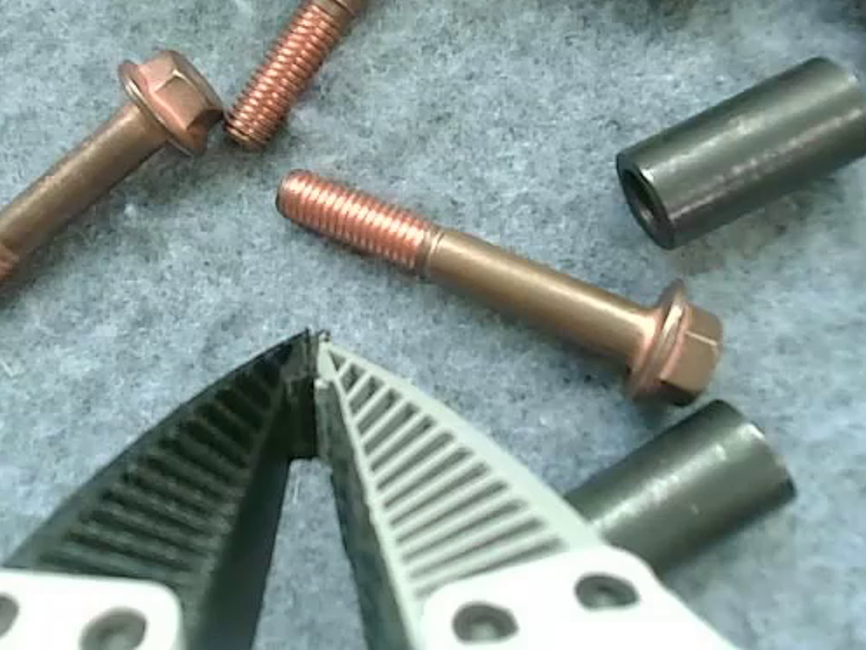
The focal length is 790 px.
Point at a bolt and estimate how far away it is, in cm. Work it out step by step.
Position in the image: (500, 284)
Opposite edges: (335, 241), (719, 357)
Span in the image = sqrt((719 - 335)**2 + (357 - 241)**2) = 401 px
Physical span ~ 6.5 cm
Distance = focal length * physical span / span in the image = 790 * 6.5 / 401 = 12.8 cm
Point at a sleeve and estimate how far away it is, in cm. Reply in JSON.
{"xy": [685, 485], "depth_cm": 11.7}
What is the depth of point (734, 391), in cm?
13.1
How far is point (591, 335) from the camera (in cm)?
12.5
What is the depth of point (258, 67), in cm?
14.3
